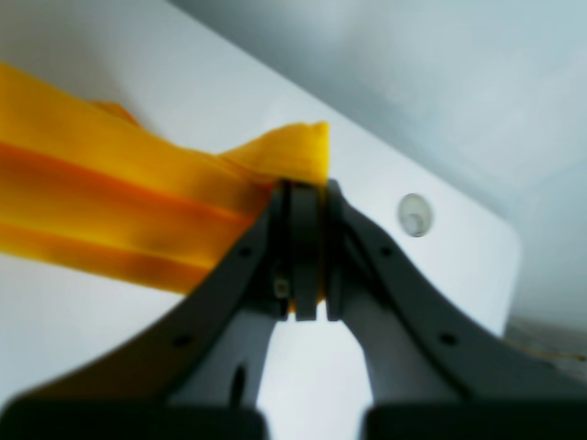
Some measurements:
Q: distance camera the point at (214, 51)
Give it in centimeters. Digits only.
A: 46.9
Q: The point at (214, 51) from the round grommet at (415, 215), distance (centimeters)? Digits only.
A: 38.5
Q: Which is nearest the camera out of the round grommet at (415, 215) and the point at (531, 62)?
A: point at (531, 62)
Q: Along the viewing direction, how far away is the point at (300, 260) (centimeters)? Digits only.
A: 9.3
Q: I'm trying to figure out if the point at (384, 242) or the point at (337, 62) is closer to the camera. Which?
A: point at (384, 242)
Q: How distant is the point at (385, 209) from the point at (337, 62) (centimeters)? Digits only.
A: 23.0
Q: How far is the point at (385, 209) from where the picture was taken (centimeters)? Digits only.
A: 51.7
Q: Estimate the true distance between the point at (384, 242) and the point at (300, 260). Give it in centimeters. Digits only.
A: 2.4
